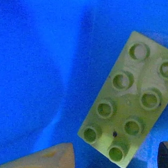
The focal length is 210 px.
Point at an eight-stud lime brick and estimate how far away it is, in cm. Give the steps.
Location: (134, 98)
Endpoints: (99, 151), (163, 47)
Size in the image = √((163 - 99)² + (151 - 47)²) = 122 px
Actual size ≈ 6.2 cm
Depth = focal length · actual size / size in the image = 210 · 6.2 / 122 = 10.7 cm
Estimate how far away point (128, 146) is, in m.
0.104
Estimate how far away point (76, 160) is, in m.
0.125
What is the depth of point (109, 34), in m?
0.111
